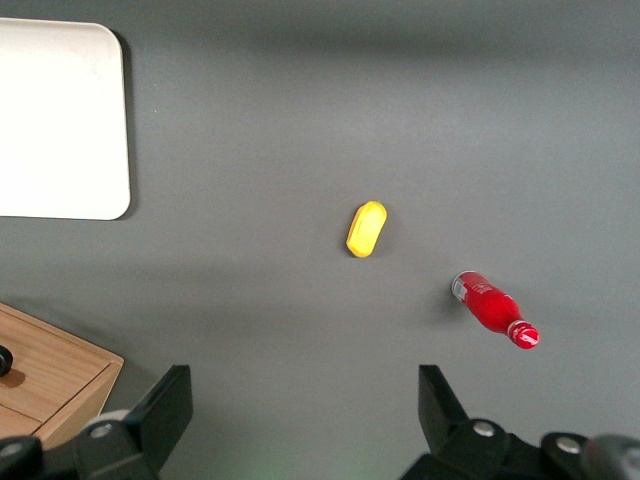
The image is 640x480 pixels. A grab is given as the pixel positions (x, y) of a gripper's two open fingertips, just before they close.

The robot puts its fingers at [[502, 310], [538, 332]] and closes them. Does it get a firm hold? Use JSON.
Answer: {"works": true}

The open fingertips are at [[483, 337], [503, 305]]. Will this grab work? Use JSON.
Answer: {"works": false, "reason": "misses"}

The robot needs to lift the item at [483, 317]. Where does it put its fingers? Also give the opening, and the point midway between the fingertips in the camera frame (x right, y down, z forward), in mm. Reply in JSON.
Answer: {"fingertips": [[501, 344], [531, 313]], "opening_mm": 51, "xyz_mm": [226, 105, 452]}

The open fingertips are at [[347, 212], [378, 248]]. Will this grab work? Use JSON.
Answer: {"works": true}

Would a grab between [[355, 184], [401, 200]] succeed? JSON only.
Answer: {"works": false, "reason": "misses"}

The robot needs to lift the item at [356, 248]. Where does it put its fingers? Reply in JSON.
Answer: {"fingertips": [[345, 219], [382, 235]]}

